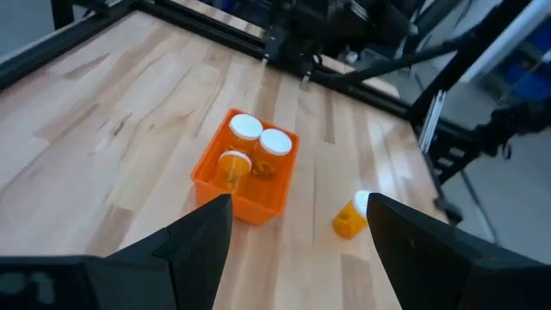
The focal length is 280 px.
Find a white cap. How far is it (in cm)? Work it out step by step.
Location: (245, 126)
Edge pixels: (231, 119), (260, 134)
Size in the image = √((260 - 231)² + (134 - 119)²) = 33 px
Physical size ≈ 4.4 cm
Depth = focal length × physical size / size in the image = 280 × 4.4 / 33 = 37.3 cm
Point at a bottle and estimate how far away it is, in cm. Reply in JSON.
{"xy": [274, 146], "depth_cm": 37.5}
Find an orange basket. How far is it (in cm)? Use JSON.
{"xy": [270, 193], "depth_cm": 39.8}
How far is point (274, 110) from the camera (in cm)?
55.3
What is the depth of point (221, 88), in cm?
54.0
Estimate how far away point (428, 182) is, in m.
0.586
